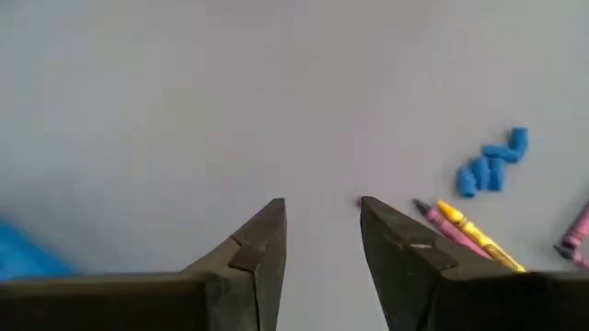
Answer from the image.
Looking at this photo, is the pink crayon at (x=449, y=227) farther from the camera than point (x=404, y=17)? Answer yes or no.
no
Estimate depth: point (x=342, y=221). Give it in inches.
8.3 inches
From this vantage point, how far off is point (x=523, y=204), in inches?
8.9 inches
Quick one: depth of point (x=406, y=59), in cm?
24.6 centimetres
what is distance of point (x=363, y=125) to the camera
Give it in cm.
22.9 centimetres
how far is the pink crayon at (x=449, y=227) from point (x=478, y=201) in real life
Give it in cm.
3.5 centimetres
